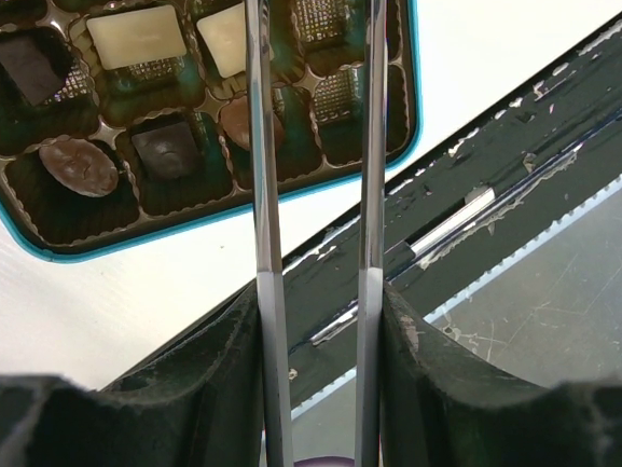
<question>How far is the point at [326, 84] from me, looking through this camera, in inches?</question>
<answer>Around 9.7 in.</answer>
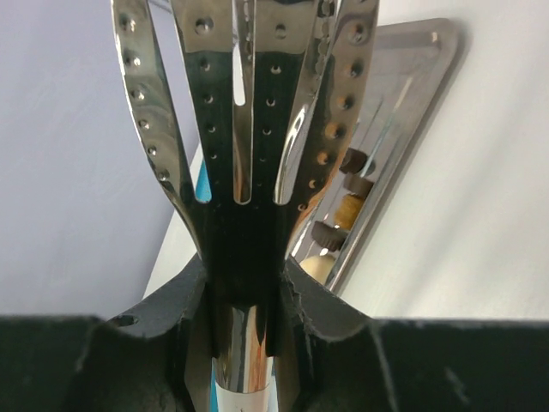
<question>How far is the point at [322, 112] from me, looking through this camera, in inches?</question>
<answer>Around 3.5 in.</answer>
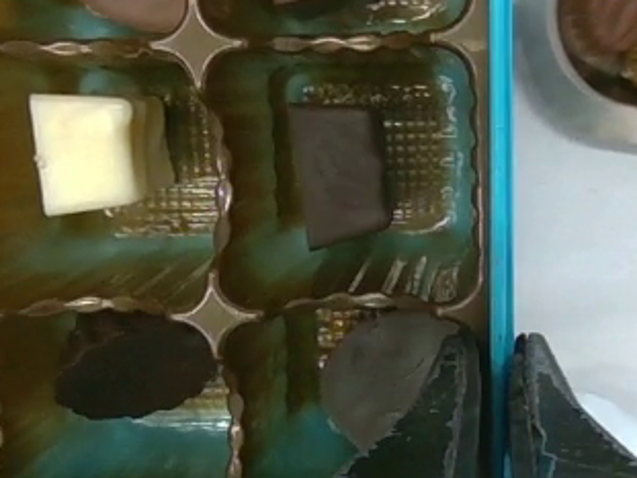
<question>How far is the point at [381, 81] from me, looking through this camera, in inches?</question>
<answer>Around 6.5 in.</answer>
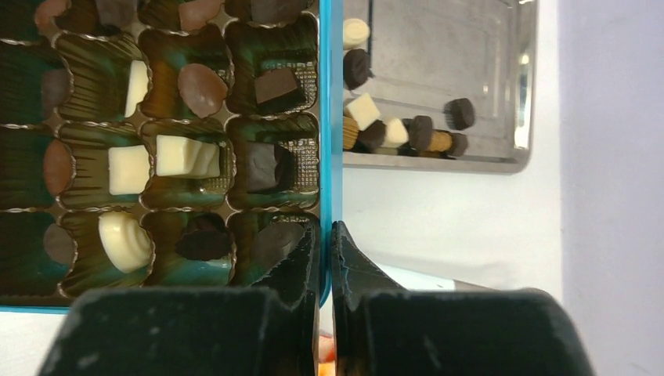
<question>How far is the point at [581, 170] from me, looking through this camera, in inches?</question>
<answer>Around 19.9 in.</answer>
